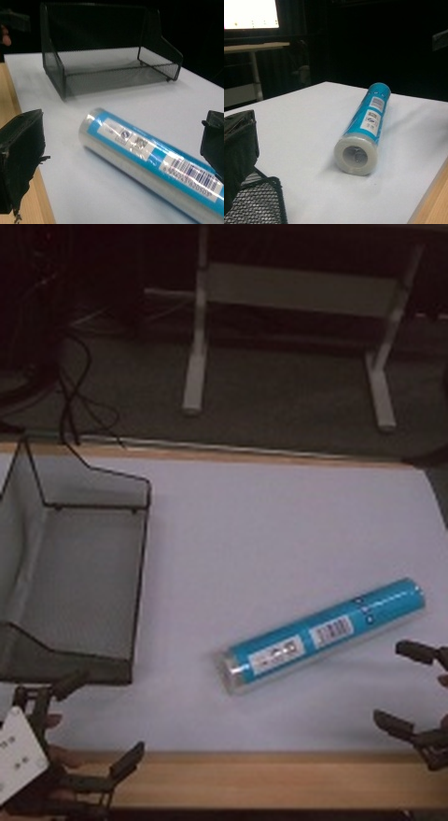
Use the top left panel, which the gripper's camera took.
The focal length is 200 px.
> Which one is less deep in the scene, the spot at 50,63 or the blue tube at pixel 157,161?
The blue tube at pixel 157,161, I think.
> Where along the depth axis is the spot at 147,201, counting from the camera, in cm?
Roughly 24.8 cm.
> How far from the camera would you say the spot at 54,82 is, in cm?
It's roughly 44.4 cm from the lens.
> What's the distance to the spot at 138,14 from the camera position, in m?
The depth is 0.559 m.
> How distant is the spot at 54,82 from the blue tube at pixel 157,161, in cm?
Estimated: 30.3 cm.
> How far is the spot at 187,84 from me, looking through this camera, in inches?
Its depth is about 21.7 in.
